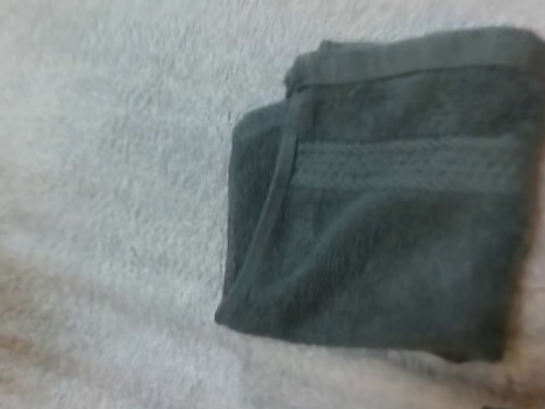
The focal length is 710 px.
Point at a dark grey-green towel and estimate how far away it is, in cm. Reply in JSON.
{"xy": [379, 189], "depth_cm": 30.4}
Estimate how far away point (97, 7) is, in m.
0.42
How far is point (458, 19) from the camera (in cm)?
33.9
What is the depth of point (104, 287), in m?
0.40
